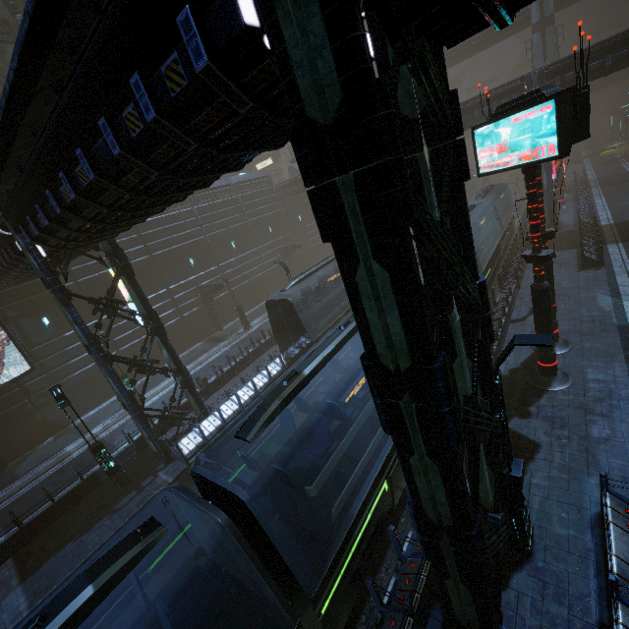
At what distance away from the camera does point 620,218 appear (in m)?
24.4

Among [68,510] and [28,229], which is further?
[68,510]

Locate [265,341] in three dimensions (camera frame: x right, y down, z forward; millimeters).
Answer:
(-3601, 2001, 23281)

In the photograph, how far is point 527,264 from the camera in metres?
22.2

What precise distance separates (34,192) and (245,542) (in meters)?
9.78

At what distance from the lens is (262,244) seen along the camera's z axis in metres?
37.8

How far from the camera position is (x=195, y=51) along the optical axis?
11.6 feet

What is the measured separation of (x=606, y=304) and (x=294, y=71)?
18.6m

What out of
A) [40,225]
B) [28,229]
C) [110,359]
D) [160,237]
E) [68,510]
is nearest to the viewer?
[40,225]

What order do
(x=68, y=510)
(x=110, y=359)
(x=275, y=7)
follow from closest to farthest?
(x=275, y=7) < (x=110, y=359) < (x=68, y=510)

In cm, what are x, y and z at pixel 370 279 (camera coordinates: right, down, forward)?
(67, -42, 377)

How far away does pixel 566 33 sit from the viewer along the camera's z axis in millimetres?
79688

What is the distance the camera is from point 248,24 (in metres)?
3.26

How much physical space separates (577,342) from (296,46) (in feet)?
51.6

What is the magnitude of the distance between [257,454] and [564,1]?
58345mm

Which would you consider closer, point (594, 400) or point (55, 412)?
point (594, 400)

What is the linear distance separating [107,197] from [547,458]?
13467 millimetres

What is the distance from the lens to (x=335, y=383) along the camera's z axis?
387 inches

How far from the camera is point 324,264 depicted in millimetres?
19531

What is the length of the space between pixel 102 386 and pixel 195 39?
27.3 meters

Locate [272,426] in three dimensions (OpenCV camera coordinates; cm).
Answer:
(-206, 549, 1549)

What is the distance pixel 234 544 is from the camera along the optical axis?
544 centimetres

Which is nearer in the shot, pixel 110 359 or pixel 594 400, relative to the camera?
pixel 594 400
